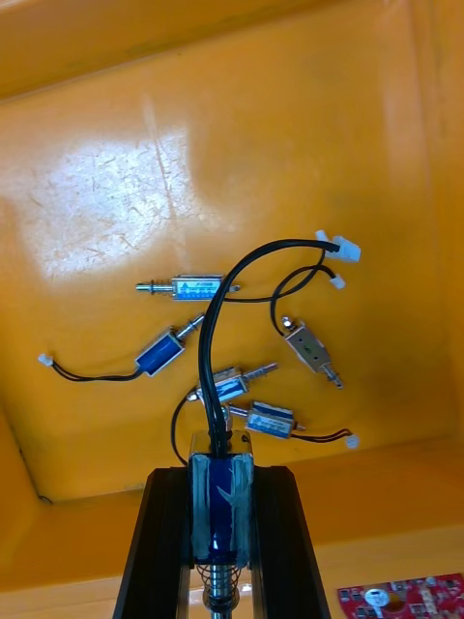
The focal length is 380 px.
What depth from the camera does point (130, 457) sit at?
26.9 cm

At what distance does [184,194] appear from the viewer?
0.23 metres

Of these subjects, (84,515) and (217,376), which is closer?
(217,376)

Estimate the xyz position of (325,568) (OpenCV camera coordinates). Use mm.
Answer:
(56, 145, 203)

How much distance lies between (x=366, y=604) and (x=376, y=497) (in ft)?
0.41

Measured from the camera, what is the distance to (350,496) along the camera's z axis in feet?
0.74

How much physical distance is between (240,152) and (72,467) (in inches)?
9.64

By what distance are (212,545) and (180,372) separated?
163 mm

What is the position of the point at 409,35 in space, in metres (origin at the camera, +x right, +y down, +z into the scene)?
(0.100, -0.142, 0.201)

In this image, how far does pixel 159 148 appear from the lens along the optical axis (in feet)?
0.72

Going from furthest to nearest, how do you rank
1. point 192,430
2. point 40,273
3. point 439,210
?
point 192,430, point 40,273, point 439,210

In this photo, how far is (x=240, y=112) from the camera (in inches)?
8.43

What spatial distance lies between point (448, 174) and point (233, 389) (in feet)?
0.57

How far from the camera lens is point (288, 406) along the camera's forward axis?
253 millimetres

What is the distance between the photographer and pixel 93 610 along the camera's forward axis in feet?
0.72

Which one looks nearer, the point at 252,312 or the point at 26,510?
the point at 252,312

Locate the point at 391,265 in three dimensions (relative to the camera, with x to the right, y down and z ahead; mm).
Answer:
(101, -21, 228)

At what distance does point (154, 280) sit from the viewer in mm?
238

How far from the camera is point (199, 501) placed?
9.3 cm

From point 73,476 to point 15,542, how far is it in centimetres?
5.1

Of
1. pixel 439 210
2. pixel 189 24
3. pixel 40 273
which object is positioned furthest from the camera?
pixel 40 273

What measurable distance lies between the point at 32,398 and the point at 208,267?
154 mm

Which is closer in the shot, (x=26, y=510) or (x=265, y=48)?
(x=265, y=48)
